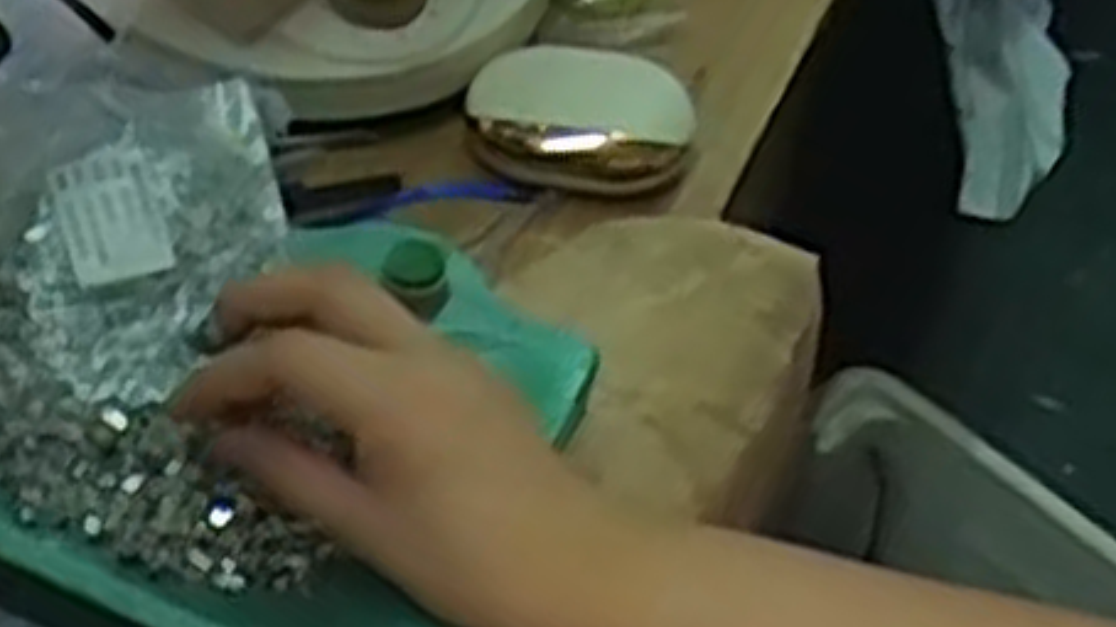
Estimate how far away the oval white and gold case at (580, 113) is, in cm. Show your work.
Edge pixels: (463, 104), (696, 134)
True span ≈ 9.2 cm
Span in the image = √((696 − 463)² + (134 − 104)²) = 235 px
Focal length ≈ 1760 px
Depth = focal length × true span ÷ span in the image = 1760 × 9.2 ÷ 235 = 68.9 cm
